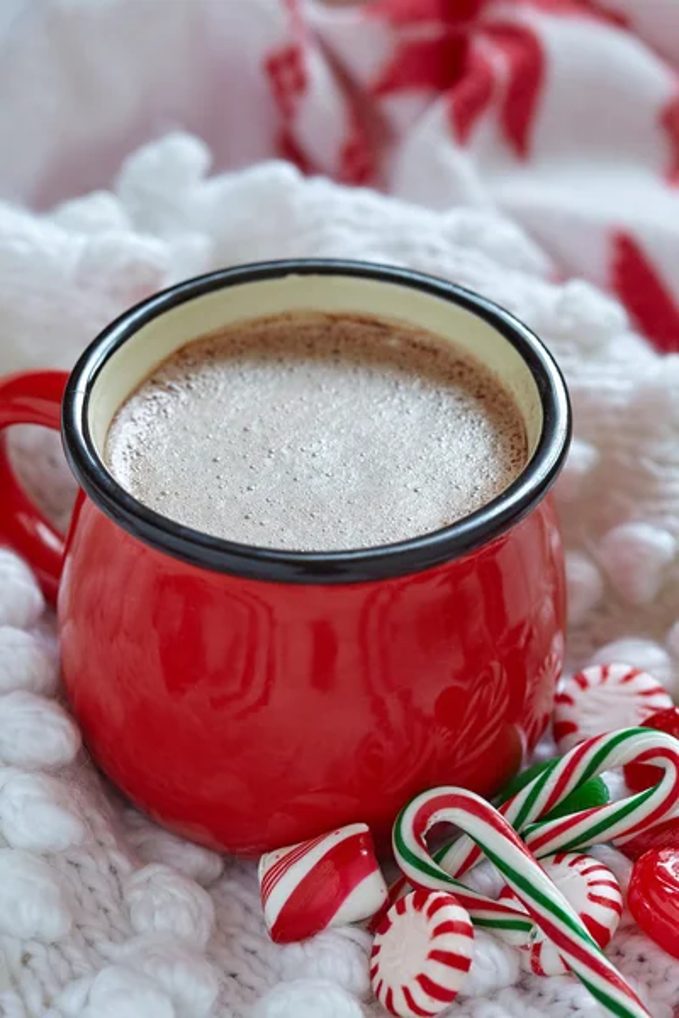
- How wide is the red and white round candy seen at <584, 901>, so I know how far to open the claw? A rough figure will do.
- The true width of the red and white round candy seen at <584, 901> is 23 mm.
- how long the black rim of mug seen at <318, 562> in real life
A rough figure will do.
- The physical length of the black rim of mug seen at <318, 562> comes to roughly 84 mm.
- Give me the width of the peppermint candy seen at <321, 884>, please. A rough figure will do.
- Edge to edge, the peppermint candy seen at <321, 884> spans 21 mm.
